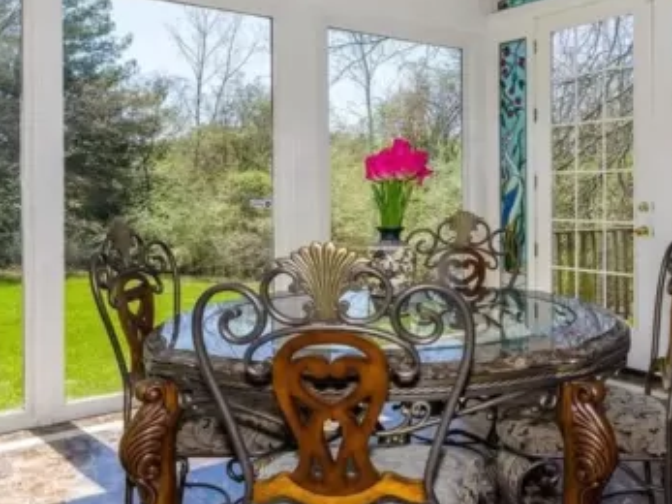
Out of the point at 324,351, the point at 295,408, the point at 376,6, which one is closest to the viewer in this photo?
the point at 295,408

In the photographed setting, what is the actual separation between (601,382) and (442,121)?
11.8ft

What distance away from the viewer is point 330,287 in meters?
1.96

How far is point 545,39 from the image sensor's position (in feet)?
15.3

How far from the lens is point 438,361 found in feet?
5.75

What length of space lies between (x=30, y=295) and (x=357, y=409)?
2561 mm

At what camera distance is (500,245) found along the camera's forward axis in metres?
5.04

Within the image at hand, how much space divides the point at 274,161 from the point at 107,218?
94 cm

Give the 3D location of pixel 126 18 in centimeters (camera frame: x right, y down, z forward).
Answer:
(-103, -118, 395)

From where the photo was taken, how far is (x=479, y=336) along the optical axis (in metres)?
2.02

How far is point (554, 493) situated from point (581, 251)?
2150 mm

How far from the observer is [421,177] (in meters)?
3.13

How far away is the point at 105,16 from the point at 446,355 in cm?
286

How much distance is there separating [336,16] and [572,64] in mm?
1481

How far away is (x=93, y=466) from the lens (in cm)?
329

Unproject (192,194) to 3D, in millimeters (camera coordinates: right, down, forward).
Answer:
(-736, -311, 4170)

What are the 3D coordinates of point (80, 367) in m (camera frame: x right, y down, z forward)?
(-1.22, 0.55, 4.00)

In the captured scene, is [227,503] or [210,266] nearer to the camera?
[227,503]

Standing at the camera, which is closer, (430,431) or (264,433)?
(264,433)

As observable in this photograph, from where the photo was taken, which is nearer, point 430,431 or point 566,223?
point 430,431

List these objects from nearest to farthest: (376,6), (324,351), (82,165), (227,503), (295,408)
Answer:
(295,408)
(324,351)
(227,503)
(82,165)
(376,6)

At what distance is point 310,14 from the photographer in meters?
4.41

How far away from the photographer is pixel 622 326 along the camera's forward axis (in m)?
2.12
